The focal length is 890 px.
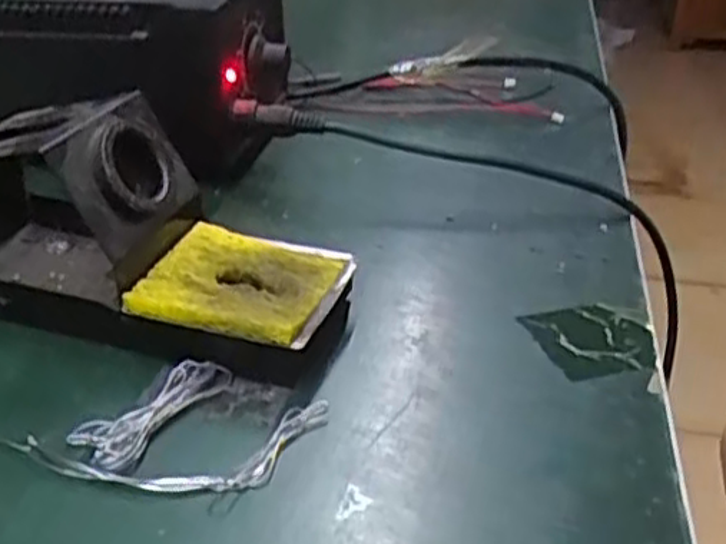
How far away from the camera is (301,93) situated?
0.55m

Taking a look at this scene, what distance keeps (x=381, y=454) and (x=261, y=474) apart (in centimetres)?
4.0

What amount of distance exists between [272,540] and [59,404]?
97 millimetres

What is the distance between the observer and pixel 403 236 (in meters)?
0.42

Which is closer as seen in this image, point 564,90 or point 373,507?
point 373,507

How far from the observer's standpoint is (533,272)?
1.293ft

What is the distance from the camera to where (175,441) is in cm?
28.8

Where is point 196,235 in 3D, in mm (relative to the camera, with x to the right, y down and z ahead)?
(-67, -15, 357)

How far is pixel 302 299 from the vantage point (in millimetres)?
327

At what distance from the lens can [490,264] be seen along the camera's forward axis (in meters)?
0.40

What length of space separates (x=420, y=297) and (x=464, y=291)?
0.064 ft

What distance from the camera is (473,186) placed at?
43.7cm

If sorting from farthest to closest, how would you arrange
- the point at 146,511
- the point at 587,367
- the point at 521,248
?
the point at 521,248, the point at 587,367, the point at 146,511

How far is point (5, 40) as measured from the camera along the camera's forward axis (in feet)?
1.41

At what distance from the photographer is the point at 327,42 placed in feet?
4.04

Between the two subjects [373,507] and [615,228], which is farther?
[615,228]

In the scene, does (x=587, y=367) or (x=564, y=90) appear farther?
(x=564, y=90)

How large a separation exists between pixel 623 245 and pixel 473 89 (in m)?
0.20

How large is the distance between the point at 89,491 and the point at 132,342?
0.08 meters

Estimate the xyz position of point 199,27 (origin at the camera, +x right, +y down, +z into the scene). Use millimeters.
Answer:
(-76, -114, 410)

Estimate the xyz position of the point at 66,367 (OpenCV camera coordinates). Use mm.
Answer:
(-109, 35, 321)

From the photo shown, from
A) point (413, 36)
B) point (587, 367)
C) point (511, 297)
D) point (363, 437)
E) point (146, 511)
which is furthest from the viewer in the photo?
point (413, 36)

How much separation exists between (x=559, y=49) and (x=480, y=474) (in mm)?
531
